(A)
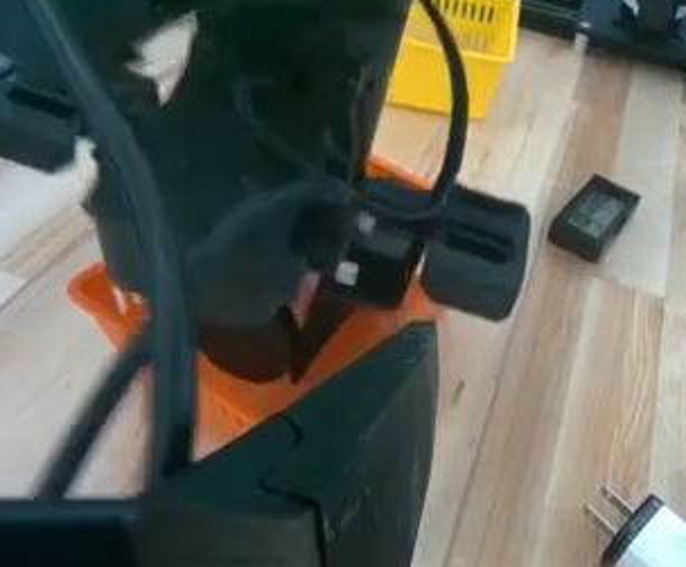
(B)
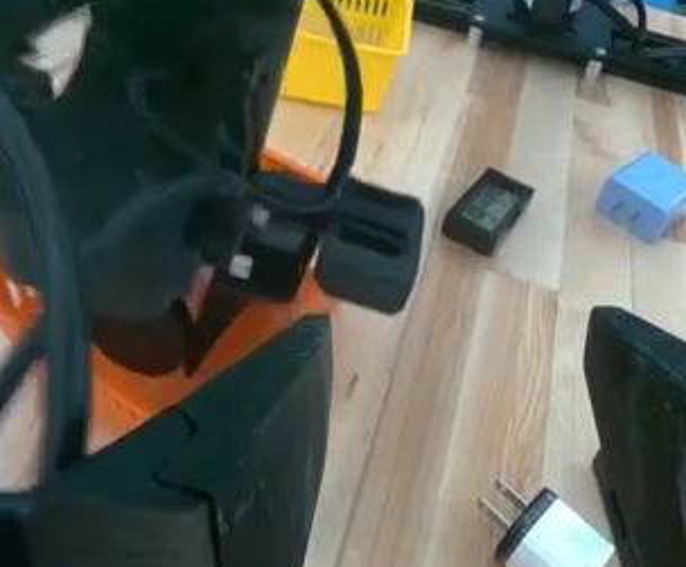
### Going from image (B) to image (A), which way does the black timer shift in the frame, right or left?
Right

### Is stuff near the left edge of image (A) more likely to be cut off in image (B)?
Yes

